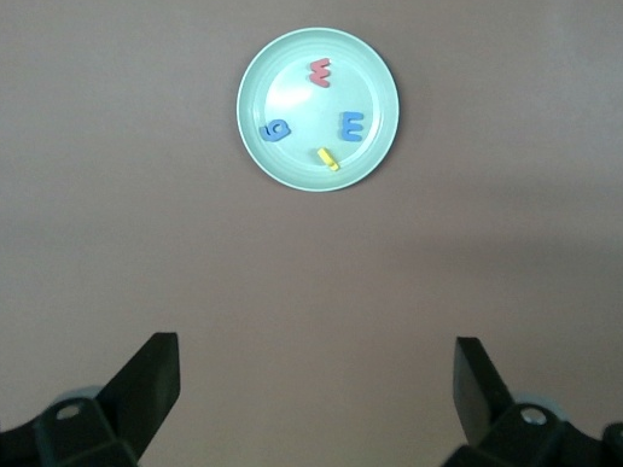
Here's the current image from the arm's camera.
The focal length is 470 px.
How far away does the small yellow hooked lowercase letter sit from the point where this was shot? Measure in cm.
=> The camera is 59.2 centimetres from the small yellow hooked lowercase letter.
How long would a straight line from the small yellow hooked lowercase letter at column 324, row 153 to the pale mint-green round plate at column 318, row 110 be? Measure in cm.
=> That's roughly 5.6 centimetres.
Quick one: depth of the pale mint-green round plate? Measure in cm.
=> 59.3 centimetres.
